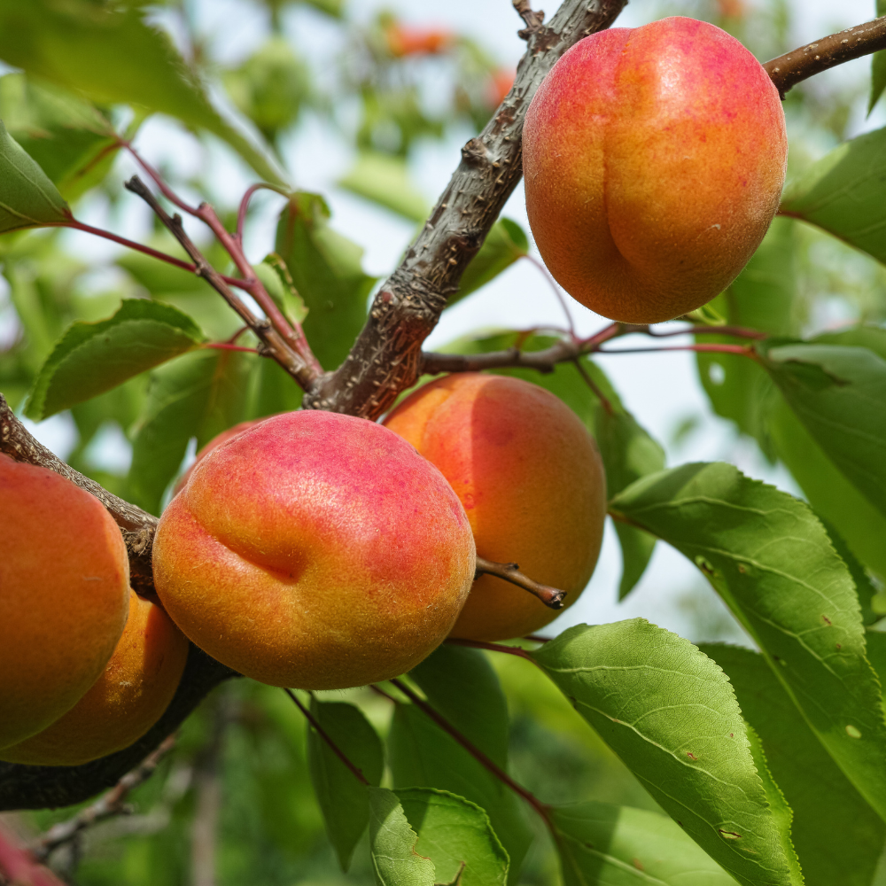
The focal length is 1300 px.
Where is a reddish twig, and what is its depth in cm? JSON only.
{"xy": [476, 752], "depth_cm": 23.7}
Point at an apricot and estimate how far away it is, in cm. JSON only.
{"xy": [315, 552], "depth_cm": 18.6}
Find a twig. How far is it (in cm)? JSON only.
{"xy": [232, 299], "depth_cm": 23.4}
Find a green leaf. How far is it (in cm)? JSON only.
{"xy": [110, 353], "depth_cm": 25.0}
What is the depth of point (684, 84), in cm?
18.8
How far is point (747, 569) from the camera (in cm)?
23.0
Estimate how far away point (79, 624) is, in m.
0.177
